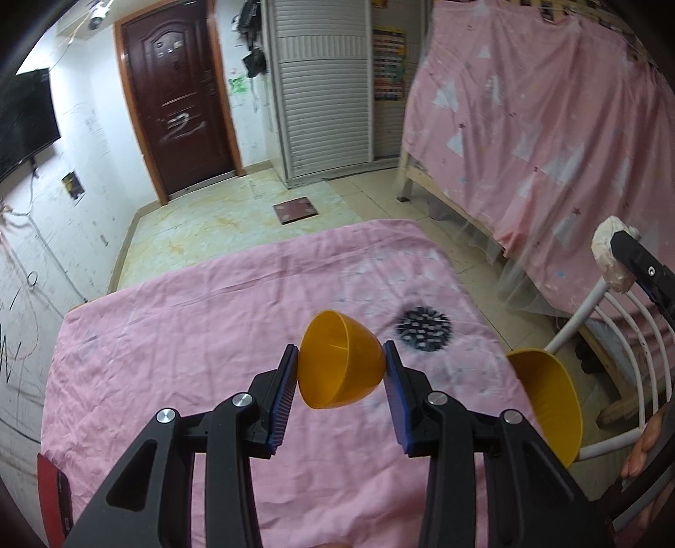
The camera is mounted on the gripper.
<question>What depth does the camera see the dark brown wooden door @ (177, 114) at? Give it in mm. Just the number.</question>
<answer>1602</answer>
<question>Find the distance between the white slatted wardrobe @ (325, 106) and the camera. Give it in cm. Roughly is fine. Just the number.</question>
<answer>158</answer>
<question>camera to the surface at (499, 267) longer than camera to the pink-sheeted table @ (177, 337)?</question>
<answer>yes</answer>
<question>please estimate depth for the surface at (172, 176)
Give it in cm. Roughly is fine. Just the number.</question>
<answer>197</answer>
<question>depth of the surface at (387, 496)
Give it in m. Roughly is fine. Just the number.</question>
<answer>0.13</answer>
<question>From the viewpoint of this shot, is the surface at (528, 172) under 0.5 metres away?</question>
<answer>no</answer>
